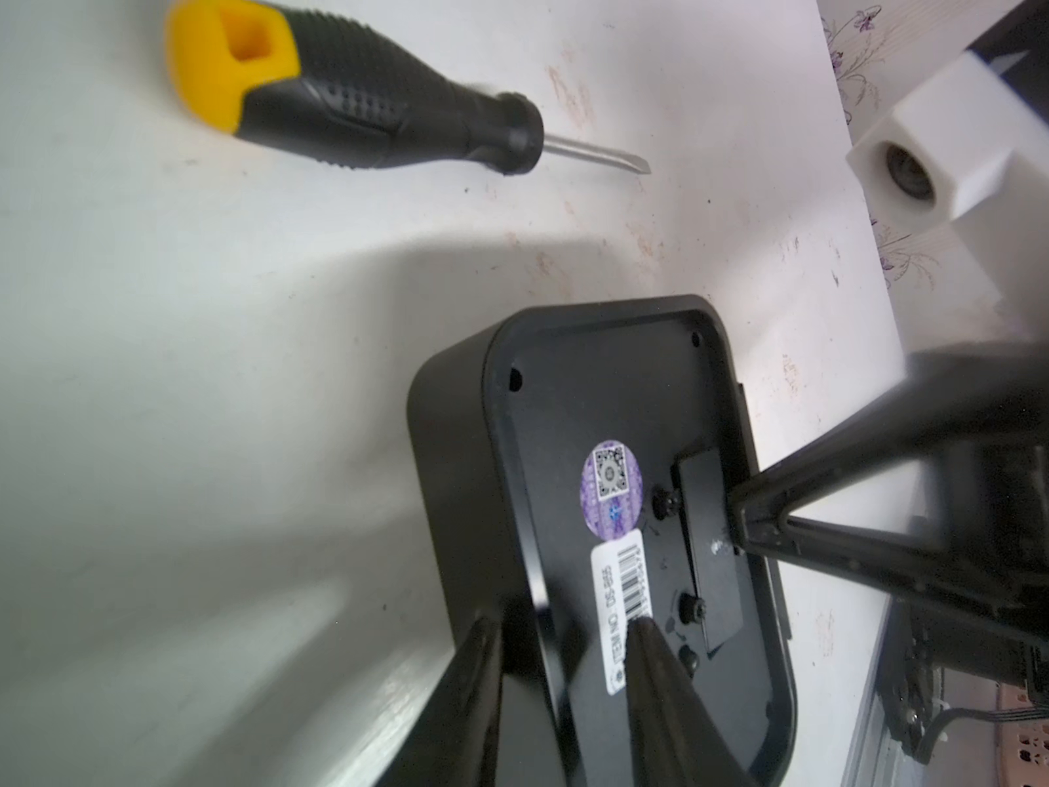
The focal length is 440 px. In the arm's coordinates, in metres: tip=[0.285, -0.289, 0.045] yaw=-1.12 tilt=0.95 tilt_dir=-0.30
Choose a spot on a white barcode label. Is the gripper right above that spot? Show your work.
White barcode label: pixel (617, 559)
Where the gripper would land: (569, 637)
Offset right in the image ≈ 0.012 m
Offset up in the image ≈ 0.014 m
Image right, in the arm's axes = (cos(yaw), sin(yaw)) = (cos(-1.12), sin(-1.12)) = (0.436, -0.900)
Image up, in the arm's axes = (-sin(yaw), cos(yaw)) = (0.900, 0.436)
Move = offset right × image right + offset up × image up = 0.012 × (0.436, -0.900) + 0.014 × (0.900, 0.436) = (0.018, -0.005) m
New position = tip + move = (0.285, -0.289) + (0.018, -0.005) = (0.303, -0.294) m
Distance to move = √(0.018² + (-0.005)²) = 0.019 m
Lined up (within 0.02 m)? 0.019 < 0.02, so yes
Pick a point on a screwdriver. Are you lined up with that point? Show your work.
Screwdriver: pixel (294, 80)
Where the gripper would land: (569, 637)
Offset right in the image ≈ -0.058 m
Offset up in the image ≈ 0.098 m
Image right, in the arm's axes = (cos(yaw), sin(yaw)) = (cos(-1.12), sin(-1.12)) = (0.436, -0.900)
Image up, in the arm's axes = (-sin(yaw), cos(yaw)) = (0.900, 0.436)
Move = offset right × image right + offset up × image up = -0.058 × (0.436, -0.900) + 0.098 × (0.900, 0.436) = (0.063, 0.095) m
New position = tip + move = (0.285, -0.289) + (0.063, 0.095) = (0.348, -0.194) m
Distance to move = √(0.063² + 0.095²) = 0.114 m
Lined up (within 0.02 m)? 0.114 ≥ 0.02, so no
